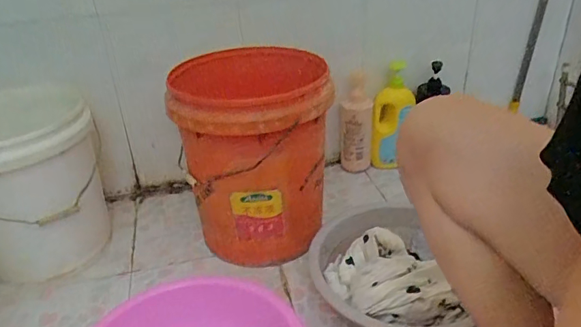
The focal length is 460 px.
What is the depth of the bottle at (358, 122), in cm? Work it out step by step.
Edges: (357, 70), (353, 173)
Actual size ≈ 27.0 cm
Size in the image = √((357 - 353)² + (173 - 70)²) = 103 px
Distance = focal length × actual size / size in the image = 460 × 27.0 / 103 = 120.6 cm
